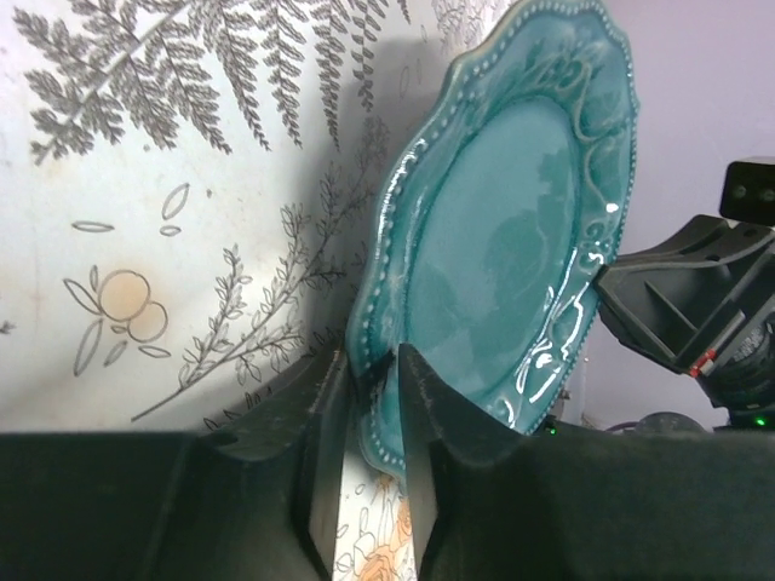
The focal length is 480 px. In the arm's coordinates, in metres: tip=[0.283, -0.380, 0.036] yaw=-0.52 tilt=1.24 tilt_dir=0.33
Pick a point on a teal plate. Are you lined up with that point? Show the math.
Teal plate: pixel (501, 206)
Spot straight below the gripper: (373, 352)
Gap right in the picture ~ 0.072 m
Gap up in the picture ~ 0.051 m
Picture right, in the arm's axes = (cos(yaw), sin(yaw)) = (cos(-0.52), sin(-0.52)) = (0.868, -0.497)
Picture up, in the arm's axes = (-sin(yaw), cos(yaw)) = (0.497, 0.868)
Move = gap right * picture right + gap up * picture up = 0.072 * (0.868, -0.497) + 0.051 * (0.497, 0.868) = (0.088, 0.008) m
New position = tip + move = (0.283, -0.380) + (0.088, 0.008) = (0.371, -0.372) m
Distance to move = sqrt(0.088**2 + 0.008**2) = 0.088 m
Lined up (within 0.02 m)? 0.088 >= 0.02, so no
